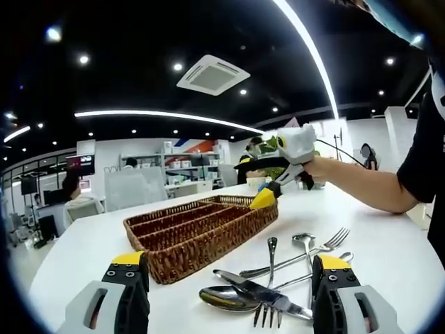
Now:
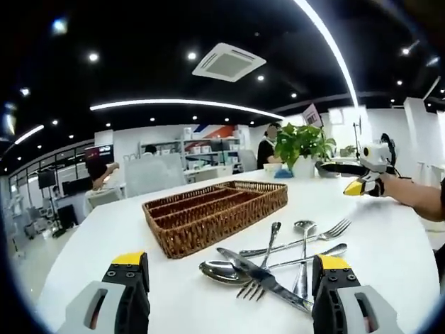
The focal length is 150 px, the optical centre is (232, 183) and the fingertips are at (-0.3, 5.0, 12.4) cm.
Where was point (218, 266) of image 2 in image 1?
[219, 292]
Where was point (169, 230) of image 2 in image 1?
[157, 252]
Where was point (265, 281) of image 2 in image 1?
[277, 303]
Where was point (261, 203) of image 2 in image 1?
[254, 218]
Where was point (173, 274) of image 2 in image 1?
[166, 304]
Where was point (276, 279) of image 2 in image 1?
[290, 299]
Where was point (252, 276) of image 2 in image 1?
[261, 300]
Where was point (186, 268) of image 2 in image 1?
[181, 295]
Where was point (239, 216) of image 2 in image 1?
[233, 233]
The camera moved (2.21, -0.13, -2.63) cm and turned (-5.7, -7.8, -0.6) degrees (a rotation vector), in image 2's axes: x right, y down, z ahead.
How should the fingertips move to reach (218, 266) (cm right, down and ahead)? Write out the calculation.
In image 1: (219, 292)
Lens distortion: large, but it has little effect on this depth
Corrected for the turn = (219, 292) rotated by (5.7, 7.8, 0.6) degrees = (239, 270)
Disparity in x = 239 - 218 = 21 px
Pixels from centre = 239 - 232 = 7 px
Depth = (focal length * move right - pixels from centre * move ahead) / disparity = (150 * 2.21 - 7 * (-2.63)) / 21 = (331.5 - (-18.41)) / 21 = 349.91 / 21 = 16.7 cm
Right of the camera: about -1.8 cm
Down from the camera: about 10.5 cm
Offset = (right, down, depth) - fingertips = (-1.8, 10.5, 16.7) - (-0.3, 5.0, 12.4) = (-1.5, 5.5, 4.3) cm
Is that point where the fingertips would close? no
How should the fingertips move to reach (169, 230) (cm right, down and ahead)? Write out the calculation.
In image 1: (157, 252)
Lens distortion: too large to triangulate
Depth by eye: about 19.8 cm
Right of the camera: about -9.2 cm
Down from the camera: about 6.9 cm
Offset = (right, down, depth) - fingertips = (-9.2, 6.9, 19.8) - (-0.3, 5.0, 12.4) = (-8.9, 1.9, 7.4) cm
Is that point where the fingertips would close? no
